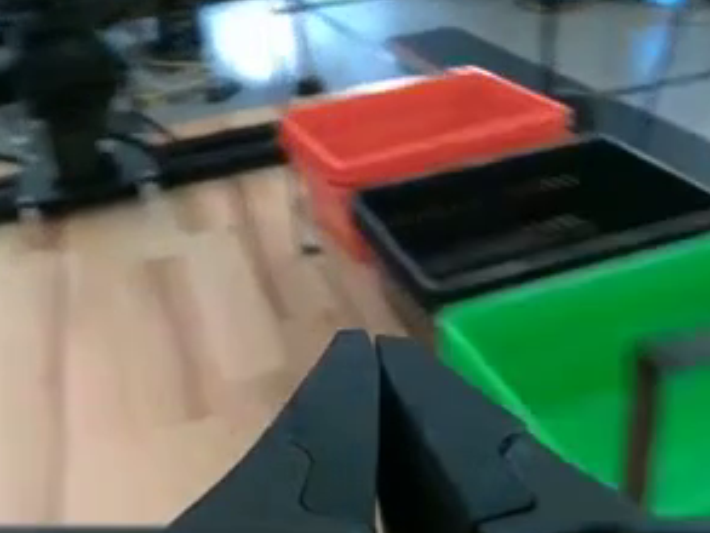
What's the distance from my viewpoint to the point at [420, 514]? Reply in plain English. 0.08 m, roughly.
The point at [437, 301] — depth? Reply in plain English. Roughly 0.32 m from the viewpoint.
What's the straight distance from the point at [427, 54] over to the point at [648, 39]? Reply in plain English. Close to 1.03 m.
What depth does the camera see the point at [648, 39] at? Reply in plain English. Depth: 3.72 m.
Which is at a greater distance from the camera, the point at [427, 54] or the point at [437, 13]? Reply in plain English. I think the point at [437, 13].
